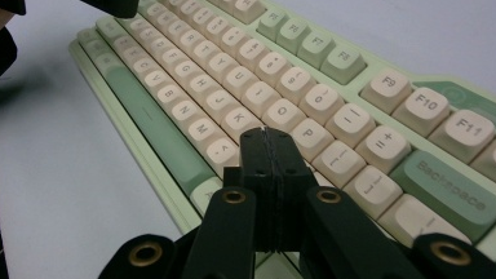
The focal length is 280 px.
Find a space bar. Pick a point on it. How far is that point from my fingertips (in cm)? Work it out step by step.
Where the fingertips would meet: pixel (260, 149), depth ≈ 11.2 cm
Space bar: pixel (190, 169), depth ≈ 14.4 cm
Ahead = object depth − fingertip depth = 14.4 − 11.2 = 3.2 cm
Right of the fingertips ≈ -3.3 cm
Down from the fingertips ≈ 1.2 cm
Total distance = √(ahead² + right² + down²) = √(3.2² + (-3.3)² + 1.2²) = 4.8 cm
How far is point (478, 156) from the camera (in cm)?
11.6
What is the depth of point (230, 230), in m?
0.057
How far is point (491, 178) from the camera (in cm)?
11.2
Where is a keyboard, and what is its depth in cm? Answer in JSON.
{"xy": [209, 69], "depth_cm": 18.2}
